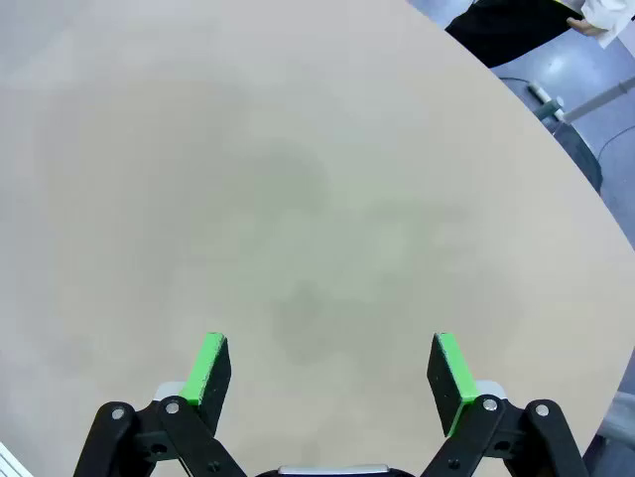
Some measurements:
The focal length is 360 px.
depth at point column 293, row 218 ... 26.7 centimeters
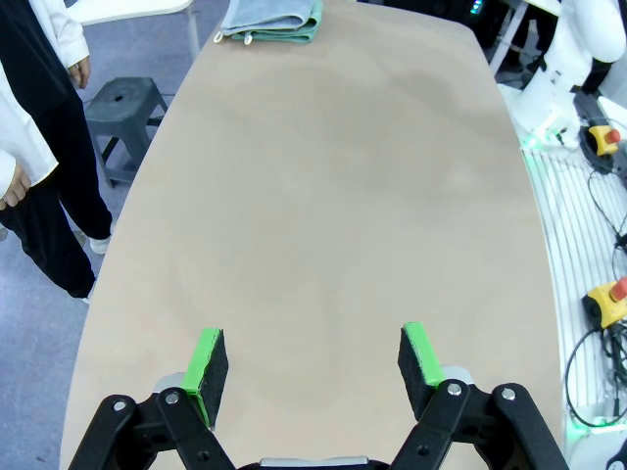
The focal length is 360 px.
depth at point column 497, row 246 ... 44.0 centimeters
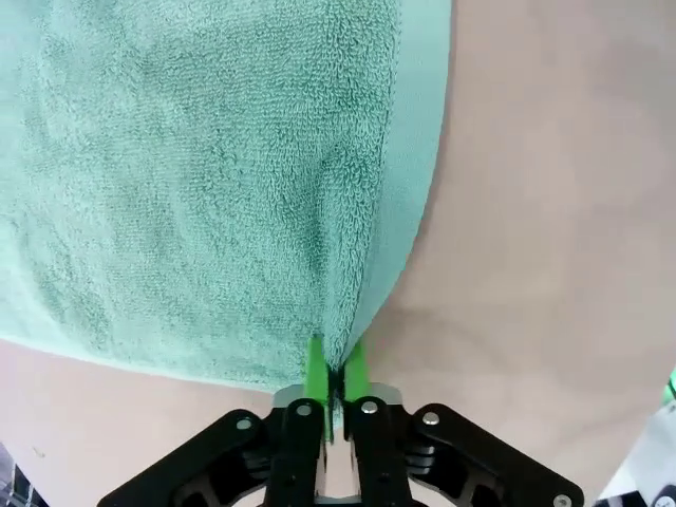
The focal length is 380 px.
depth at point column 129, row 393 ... 19.2 centimeters
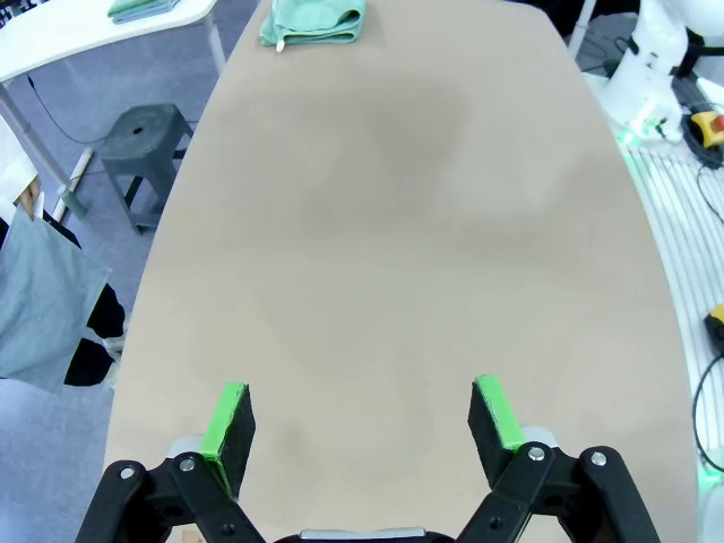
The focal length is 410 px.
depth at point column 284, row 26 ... 57.5 centimeters
